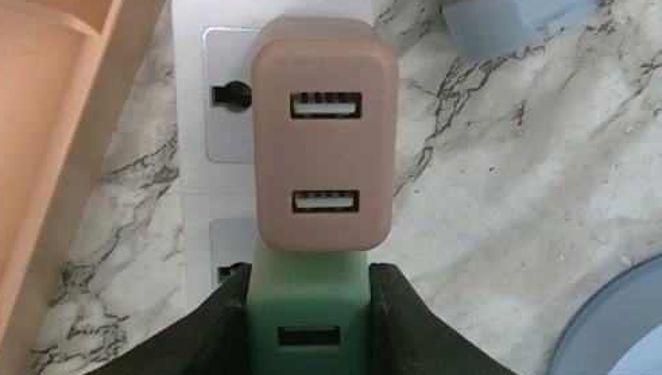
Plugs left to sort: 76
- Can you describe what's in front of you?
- I see a white power strip on a marble-patterned surface, with a pinkish-brown USB charger over it and a green one between my black gripper fingers. An orange, tray-like object runs along the left side. Parts of blue objects show at the top right and bottom right.
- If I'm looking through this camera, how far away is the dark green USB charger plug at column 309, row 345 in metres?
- Estimated at 0.120 m.
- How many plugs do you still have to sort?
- 76 plugs
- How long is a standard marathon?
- A standard marathon is about 42.2 kilometres long.
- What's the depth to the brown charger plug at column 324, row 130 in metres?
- About 0.103 m from the camera.
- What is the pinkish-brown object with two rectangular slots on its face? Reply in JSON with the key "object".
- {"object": "USB charger"}
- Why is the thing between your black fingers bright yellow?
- It isn't yellow; the thing between my fingers is green.
